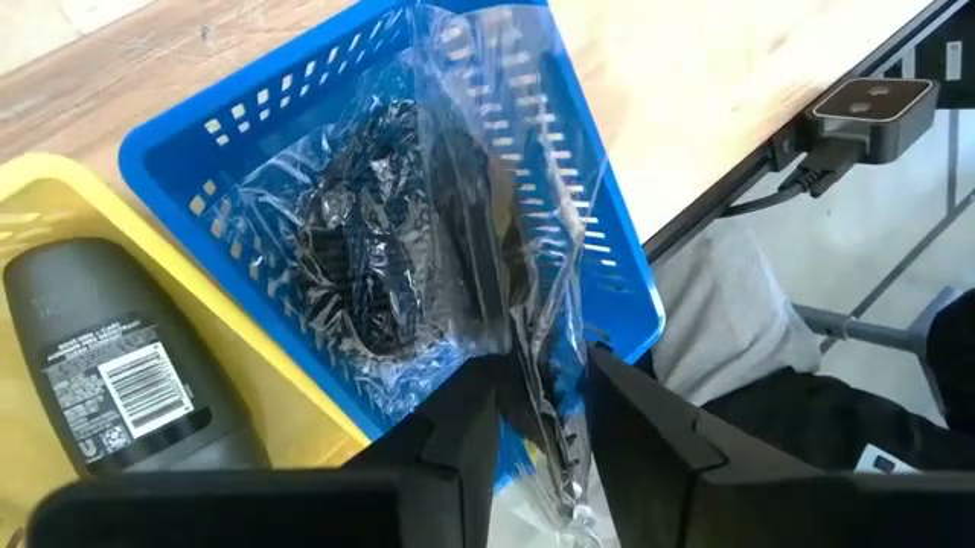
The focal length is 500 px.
Operator: How would the gripper need to translate, in its own coordinates, for its tips to touch the yellow bin at [37, 198]? Give it in centimeters.
Robot: Move the gripper 10.7 cm left, 3.6 cm up and 0.6 cm forward.
Operator: right of the claw: the dark grey mini bottle? Return a boolean.
Robot: false
Operator: How far vertically does the dark grey mini bottle sit from the gripper's forward line, in the gripper's own frame? Give it in centimeters.
Robot: 0.9 cm down in the wrist view.
Operator: To grab the blue bin at [182, 137], do I steer left or right?
Robot: From what I can see, left.
Operator: Does pointing the jaws straight at the blue bin at [182, 137] require an upward or a downward shift in the gripper camera image?
Robot: Up, toward the blue bin at [182, 137].
